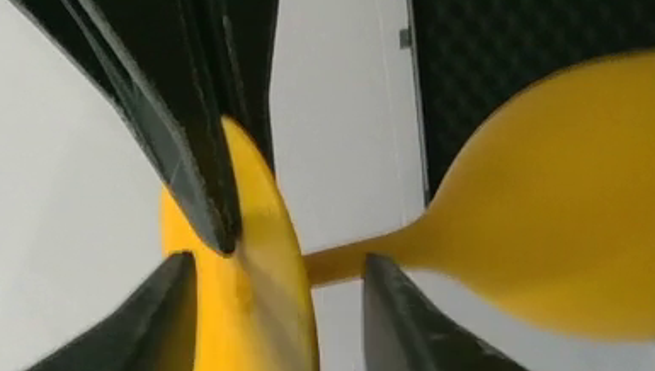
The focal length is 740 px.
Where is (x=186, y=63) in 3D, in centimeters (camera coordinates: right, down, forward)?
(-2.6, -2.2, 13.3)

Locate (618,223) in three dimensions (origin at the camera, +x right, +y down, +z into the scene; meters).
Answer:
(0.066, 0.009, 0.169)

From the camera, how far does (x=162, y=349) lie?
0.097m

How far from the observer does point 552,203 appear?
0.170 meters

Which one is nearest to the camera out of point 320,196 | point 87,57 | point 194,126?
point 194,126

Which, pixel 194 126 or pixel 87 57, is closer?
pixel 194 126

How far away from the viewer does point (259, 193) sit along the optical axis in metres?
0.139

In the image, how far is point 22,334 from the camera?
2.250ft

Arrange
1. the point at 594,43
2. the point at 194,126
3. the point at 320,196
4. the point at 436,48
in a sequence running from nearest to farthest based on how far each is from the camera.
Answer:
the point at 194,126, the point at 594,43, the point at 436,48, the point at 320,196

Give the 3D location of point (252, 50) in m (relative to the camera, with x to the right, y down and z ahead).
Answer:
(-0.014, -0.026, 0.140)

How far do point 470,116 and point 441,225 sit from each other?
49.1cm

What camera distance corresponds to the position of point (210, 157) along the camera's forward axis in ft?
0.455

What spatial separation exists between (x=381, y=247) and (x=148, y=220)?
0.547 meters

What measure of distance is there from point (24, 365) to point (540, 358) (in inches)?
19.55

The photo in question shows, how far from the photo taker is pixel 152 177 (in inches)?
26.72

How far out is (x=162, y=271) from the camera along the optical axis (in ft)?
0.410

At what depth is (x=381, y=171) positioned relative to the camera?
0.699 metres

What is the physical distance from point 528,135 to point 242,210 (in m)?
0.074

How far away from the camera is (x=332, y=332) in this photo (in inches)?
28.00

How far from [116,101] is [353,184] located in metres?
0.544

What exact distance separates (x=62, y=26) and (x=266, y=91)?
5.5 cm

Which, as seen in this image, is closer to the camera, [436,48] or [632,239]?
[632,239]

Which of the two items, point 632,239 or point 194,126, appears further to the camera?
point 632,239
